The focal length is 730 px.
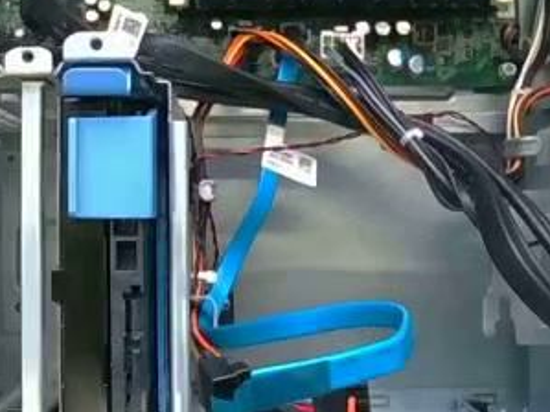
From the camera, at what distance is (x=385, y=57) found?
1.087 feet

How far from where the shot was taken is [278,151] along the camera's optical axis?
284mm

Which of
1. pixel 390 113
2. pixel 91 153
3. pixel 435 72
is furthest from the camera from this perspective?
pixel 435 72

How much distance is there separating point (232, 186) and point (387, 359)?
160 millimetres

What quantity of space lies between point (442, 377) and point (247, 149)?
142mm

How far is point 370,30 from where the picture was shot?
0.33 metres

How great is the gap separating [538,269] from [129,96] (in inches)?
5.36

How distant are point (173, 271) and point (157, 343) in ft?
0.07

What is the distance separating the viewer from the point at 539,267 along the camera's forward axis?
233 millimetres

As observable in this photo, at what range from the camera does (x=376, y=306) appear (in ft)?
0.71

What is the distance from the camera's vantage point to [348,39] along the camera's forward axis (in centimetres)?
30.5

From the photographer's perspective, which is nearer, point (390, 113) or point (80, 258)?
point (80, 258)

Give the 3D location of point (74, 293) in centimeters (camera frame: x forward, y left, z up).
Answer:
(18.9, 5.3, -2.3)

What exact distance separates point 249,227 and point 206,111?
0.156ft

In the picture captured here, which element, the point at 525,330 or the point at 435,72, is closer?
the point at 525,330

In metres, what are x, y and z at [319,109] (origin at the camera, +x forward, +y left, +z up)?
(0.282, -0.017, 0.037)

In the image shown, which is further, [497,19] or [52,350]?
[497,19]

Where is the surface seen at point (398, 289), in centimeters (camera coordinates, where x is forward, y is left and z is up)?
(35.1, -5.8, -4.0)

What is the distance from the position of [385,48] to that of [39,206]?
7.67 inches

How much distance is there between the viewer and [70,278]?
0.19 meters

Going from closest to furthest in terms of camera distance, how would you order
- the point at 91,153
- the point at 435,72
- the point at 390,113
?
the point at 91,153 < the point at 390,113 < the point at 435,72

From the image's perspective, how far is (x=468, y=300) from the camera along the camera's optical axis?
35.2 centimetres

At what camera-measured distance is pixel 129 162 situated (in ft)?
0.61
